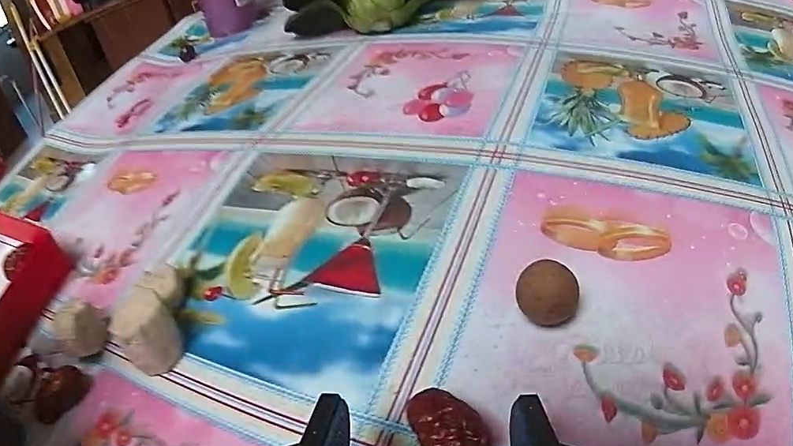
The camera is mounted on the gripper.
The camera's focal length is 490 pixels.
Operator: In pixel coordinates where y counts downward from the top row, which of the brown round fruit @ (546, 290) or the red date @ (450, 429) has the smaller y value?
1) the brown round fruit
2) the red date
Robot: 1
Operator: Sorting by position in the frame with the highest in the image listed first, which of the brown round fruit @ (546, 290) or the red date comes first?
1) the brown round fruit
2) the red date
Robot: 1
